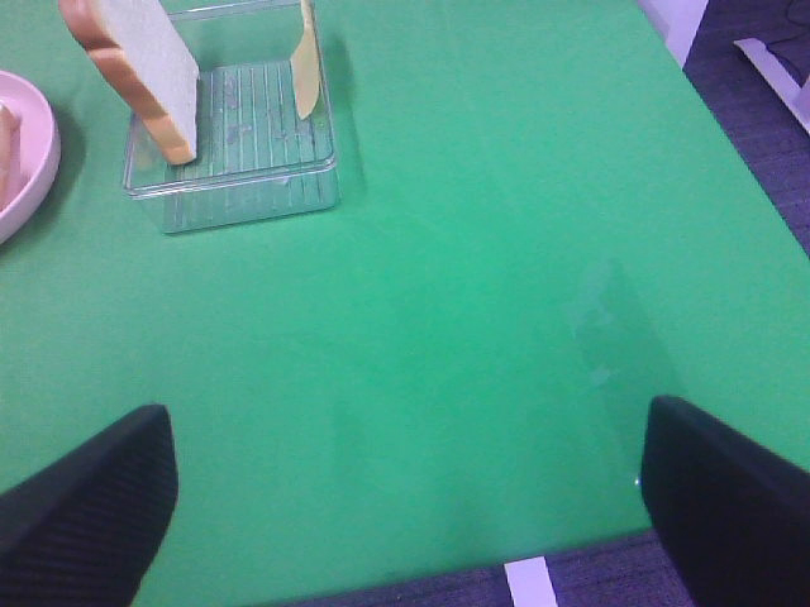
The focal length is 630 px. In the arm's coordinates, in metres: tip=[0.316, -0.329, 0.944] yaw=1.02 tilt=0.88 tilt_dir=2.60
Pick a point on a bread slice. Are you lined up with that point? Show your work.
Bread slice: at (130, 38)
Spot straight below the gripper: (402, 561)
Gap right in the image: about -0.166 m
Gap up in the image: about 0.293 m
Image right, in the arm's axes = (cos(yaw), sin(yaw)) = (cos(1.02), sin(1.02)) = (0.523, 0.852)
Image up, in the arm's axes = (-sin(yaw), cos(yaw)) = (-0.852, 0.523)
Move = gap right * image right + gap up * image up = -0.166 * (0.523, 0.852) + 0.293 * (-0.852, 0.523) = (-0.336, 0.012) m
New position = tip + move = (0.316, -0.329) + (-0.336, 0.012) = (-0.020, -0.317) m
Length of the move = sqrt((-0.336)^2 + 0.012^2) = 0.336 m
Lined up (within 0.02 m)? 0.336 >= 0.02, so no
